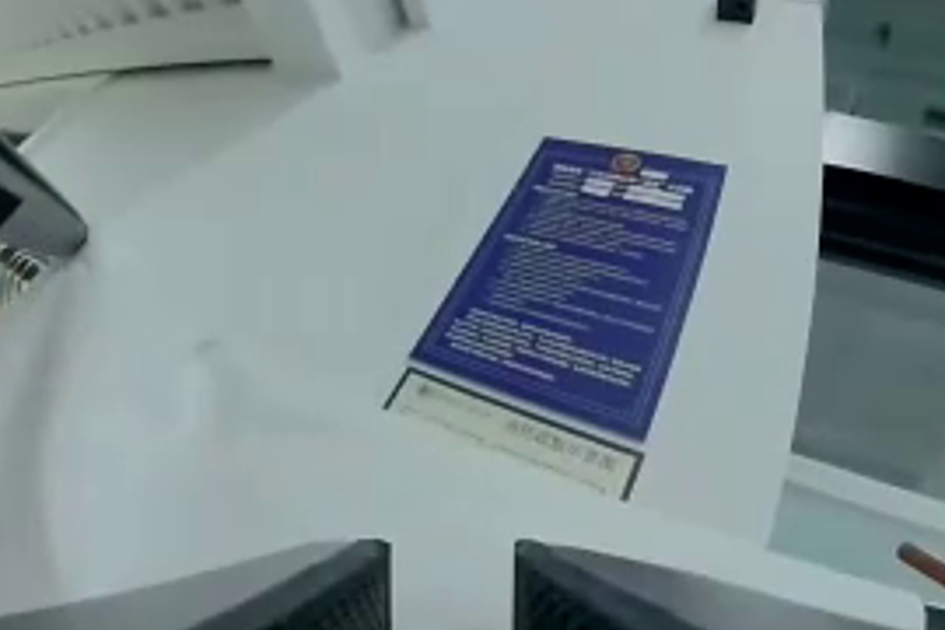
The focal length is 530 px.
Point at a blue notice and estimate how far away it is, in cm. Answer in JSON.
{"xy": [568, 278], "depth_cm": 67.5}
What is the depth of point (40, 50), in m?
2.387
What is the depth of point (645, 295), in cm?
63.0
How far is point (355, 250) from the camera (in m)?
0.822
